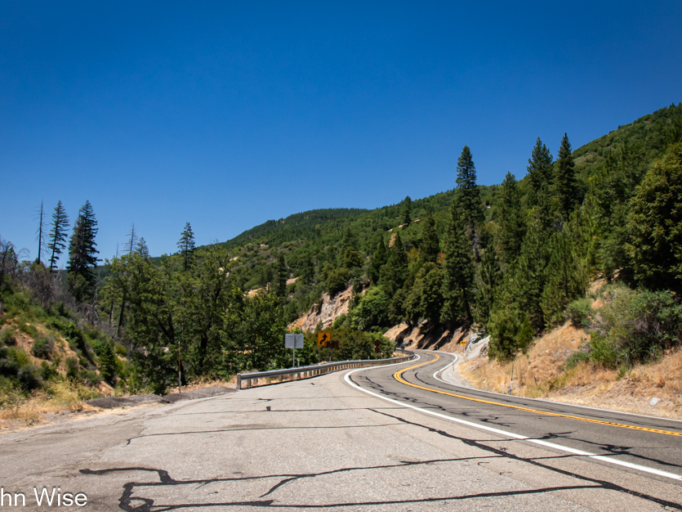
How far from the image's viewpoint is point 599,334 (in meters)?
17.5

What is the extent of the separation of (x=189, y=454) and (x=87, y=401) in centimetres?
710

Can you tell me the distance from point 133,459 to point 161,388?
82.8 feet

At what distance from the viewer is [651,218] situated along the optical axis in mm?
16233

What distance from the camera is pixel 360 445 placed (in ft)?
20.7

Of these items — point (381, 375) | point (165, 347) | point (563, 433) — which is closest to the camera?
point (563, 433)

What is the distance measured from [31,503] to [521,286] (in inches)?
1278

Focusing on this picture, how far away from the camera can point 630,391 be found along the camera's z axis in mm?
13417

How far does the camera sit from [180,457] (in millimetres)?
5562

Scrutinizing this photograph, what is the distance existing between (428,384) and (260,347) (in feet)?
61.8

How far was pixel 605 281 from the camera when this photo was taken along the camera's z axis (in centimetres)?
2443

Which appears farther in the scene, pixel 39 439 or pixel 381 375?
pixel 381 375

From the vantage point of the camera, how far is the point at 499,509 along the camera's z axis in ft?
12.2

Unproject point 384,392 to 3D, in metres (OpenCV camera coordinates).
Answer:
(1.68, 5.31, 16.44)

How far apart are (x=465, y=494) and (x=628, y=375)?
13.2 m

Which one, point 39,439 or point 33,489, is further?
point 39,439

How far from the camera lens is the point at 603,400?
1399 centimetres

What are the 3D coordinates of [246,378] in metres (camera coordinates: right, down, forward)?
(-4.13, 5.33, 18.32)

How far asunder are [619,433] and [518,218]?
73.6m

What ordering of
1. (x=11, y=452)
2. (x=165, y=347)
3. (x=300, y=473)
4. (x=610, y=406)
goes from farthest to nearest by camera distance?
(x=165, y=347), (x=610, y=406), (x=11, y=452), (x=300, y=473)

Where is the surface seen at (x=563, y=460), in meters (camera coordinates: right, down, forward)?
(2.81, 2.58, 5.36)

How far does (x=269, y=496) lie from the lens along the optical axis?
160 inches

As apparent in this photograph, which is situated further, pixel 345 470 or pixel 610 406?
pixel 610 406
